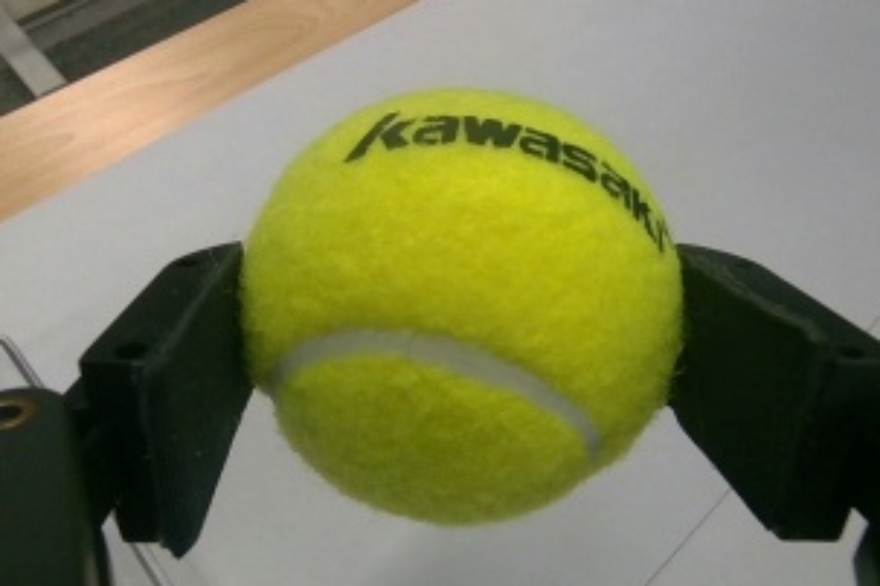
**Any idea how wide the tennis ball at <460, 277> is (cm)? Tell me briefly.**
About 6.7 cm across.

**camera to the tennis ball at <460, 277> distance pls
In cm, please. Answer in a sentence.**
The tennis ball at <460, 277> sits about 8.1 cm away.

